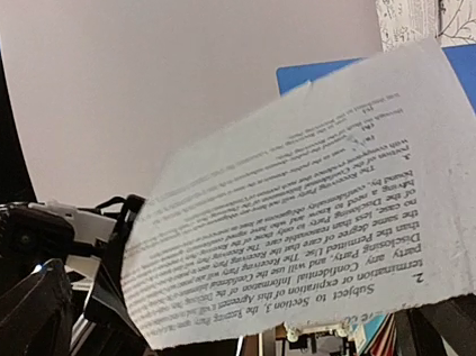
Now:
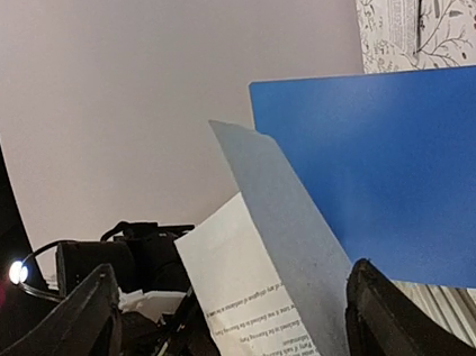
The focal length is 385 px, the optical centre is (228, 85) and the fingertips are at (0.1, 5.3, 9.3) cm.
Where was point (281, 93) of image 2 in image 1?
[309, 76]
